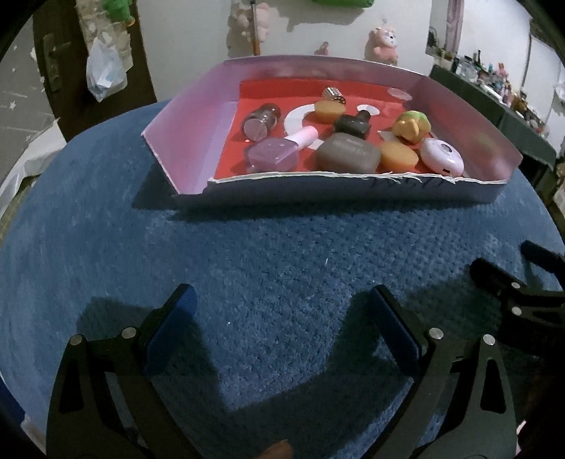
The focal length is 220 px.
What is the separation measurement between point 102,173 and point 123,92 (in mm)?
1008

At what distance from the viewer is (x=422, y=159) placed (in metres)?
0.18

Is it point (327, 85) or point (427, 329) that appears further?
point (327, 85)

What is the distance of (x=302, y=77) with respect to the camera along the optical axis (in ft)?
0.83

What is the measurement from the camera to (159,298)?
0.363 ft

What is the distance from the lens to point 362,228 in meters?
0.14

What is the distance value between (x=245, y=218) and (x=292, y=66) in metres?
0.24

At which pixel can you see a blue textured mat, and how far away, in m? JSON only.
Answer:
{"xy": [283, 254], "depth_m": 0.128}

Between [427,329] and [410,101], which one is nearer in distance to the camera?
[427,329]

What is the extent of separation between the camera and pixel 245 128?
19.2cm

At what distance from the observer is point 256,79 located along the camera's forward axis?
10.00 inches

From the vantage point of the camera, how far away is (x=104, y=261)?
4.90 inches

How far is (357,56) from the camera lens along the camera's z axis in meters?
0.95

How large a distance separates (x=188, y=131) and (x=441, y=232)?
21.4 centimetres

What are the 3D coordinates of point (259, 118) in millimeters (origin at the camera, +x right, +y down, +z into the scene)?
(-20, -100, 186)

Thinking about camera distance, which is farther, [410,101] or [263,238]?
[410,101]

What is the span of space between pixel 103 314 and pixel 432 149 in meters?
0.30

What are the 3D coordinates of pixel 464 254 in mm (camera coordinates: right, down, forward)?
(139, 22, 121)
